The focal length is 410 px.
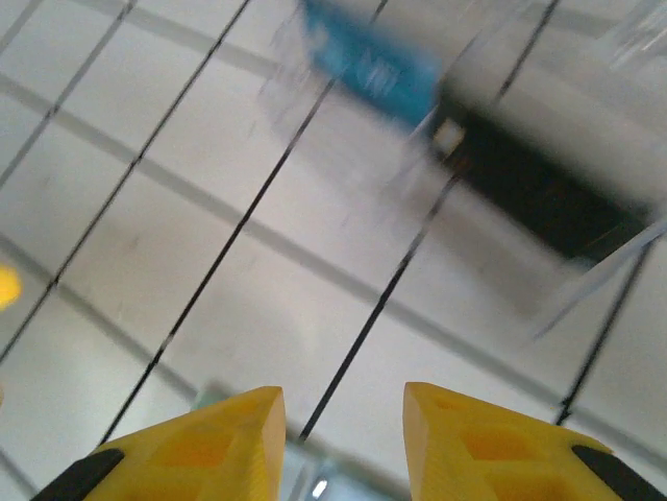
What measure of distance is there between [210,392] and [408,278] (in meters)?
0.128

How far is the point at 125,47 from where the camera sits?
0.318 m

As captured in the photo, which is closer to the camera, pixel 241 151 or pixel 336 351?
pixel 336 351

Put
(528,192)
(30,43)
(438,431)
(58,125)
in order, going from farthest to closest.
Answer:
(30,43) → (58,125) → (528,192) → (438,431)

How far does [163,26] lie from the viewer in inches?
12.37

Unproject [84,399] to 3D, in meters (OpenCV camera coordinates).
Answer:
(-0.151, 0.088, 0.248)

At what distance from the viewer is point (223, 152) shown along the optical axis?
10.65 inches

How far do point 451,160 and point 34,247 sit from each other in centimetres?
28.5

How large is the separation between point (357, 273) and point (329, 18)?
0.130 m

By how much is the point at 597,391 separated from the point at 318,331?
13.7 cm

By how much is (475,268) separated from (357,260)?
6.3 cm

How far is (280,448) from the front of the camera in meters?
0.090

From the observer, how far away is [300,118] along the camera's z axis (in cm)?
26.3

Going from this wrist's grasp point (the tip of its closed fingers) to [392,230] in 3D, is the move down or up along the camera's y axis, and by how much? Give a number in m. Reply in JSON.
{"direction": "up", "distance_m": 0.048}

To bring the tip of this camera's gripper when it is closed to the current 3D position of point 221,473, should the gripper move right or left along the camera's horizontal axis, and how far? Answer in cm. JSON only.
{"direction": "left", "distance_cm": 1.8}

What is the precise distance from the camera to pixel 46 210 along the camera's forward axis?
0.294 meters

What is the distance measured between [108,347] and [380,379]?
0.169 metres

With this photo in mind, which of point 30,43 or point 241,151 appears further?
point 30,43

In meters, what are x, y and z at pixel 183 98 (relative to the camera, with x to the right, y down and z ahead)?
(-0.106, -0.111, 0.291)

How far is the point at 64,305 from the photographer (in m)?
0.269

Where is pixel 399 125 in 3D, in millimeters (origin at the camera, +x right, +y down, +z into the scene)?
(35, -68, 217)

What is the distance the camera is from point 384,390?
0.687 feet

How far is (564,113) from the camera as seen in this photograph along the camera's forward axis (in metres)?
0.225

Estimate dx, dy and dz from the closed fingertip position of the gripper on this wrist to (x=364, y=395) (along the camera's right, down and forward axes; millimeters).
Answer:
(14, 37, 118)

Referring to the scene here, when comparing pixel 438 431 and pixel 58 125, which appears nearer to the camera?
pixel 438 431

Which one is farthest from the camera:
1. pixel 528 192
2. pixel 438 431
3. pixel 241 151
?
pixel 241 151

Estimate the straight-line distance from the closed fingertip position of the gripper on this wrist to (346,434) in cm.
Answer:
12.8
